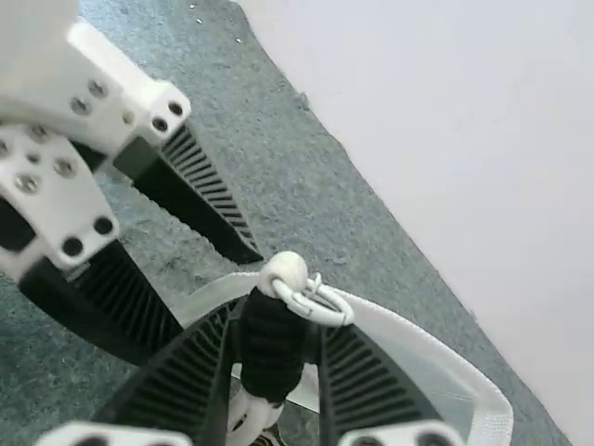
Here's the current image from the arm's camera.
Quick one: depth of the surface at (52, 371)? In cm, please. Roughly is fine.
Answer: Approximately 26 centimetres.
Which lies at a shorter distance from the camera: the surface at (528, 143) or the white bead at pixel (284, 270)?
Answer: The white bead at pixel (284, 270) sits closer.
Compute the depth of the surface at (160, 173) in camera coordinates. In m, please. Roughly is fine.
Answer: Close to 0.15 metres.
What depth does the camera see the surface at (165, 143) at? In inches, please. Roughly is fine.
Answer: The surface at (165, 143) sits about 6 inches away.
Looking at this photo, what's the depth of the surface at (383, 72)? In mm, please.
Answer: Approximately 568 millimetres.
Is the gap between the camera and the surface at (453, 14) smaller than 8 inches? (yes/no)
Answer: no
